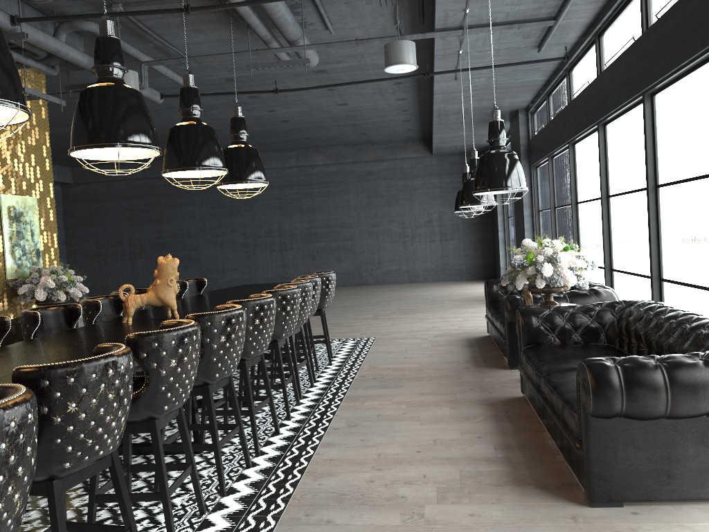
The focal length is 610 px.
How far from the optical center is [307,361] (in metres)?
6.16

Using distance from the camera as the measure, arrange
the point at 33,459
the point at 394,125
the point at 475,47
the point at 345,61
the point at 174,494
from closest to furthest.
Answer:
1. the point at 33,459
2. the point at 174,494
3. the point at 475,47
4. the point at 345,61
5. the point at 394,125

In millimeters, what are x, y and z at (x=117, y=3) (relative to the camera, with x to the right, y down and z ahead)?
(-2717, -2940, 7035)

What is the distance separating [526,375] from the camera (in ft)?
16.1

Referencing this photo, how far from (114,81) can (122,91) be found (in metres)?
0.15

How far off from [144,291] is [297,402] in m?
2.10

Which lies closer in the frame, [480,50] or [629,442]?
[629,442]

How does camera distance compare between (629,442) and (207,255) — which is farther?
(207,255)

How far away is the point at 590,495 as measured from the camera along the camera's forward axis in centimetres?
319

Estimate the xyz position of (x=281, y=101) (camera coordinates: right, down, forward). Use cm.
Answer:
(-148, -320, 1243)

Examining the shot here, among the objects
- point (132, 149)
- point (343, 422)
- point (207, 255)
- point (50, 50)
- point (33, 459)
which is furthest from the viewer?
point (207, 255)

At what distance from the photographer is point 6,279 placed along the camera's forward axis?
25.3ft

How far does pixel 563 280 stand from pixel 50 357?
13.6 feet

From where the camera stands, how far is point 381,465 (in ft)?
13.1

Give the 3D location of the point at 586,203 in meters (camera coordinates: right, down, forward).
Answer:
(3.16, -0.77, 8.37)

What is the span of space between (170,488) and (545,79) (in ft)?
28.8

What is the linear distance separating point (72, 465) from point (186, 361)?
2.73 ft

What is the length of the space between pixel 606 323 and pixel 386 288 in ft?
40.8

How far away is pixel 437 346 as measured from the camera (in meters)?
8.07

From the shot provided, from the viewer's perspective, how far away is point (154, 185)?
19758 mm

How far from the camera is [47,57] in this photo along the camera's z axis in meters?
6.87

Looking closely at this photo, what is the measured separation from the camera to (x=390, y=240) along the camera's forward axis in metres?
18.9

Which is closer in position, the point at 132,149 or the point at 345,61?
the point at 132,149
